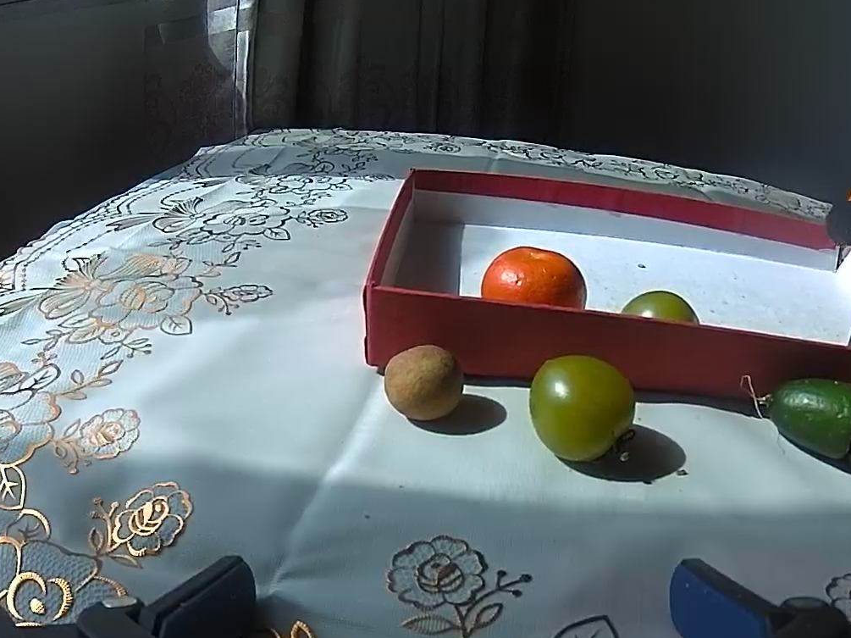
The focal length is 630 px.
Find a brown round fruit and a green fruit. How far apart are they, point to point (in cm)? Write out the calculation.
Brown round fruit: pixel (421, 378), depth ≈ 20.7 cm
Green fruit: pixel (581, 405), depth ≈ 19.2 cm
Offset across the image ≈ 5.1 cm
Depth offset = 20.7 − 19.2 = 1.5 cm
Straight-line distance = √(offset across the image² + depth offset²) = √(5.1² + 1.5²) = 5.3 cm
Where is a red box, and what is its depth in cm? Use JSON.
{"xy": [755, 271], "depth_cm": 37.1}
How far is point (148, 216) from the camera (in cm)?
38.0
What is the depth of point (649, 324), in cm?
22.3
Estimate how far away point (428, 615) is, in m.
0.147
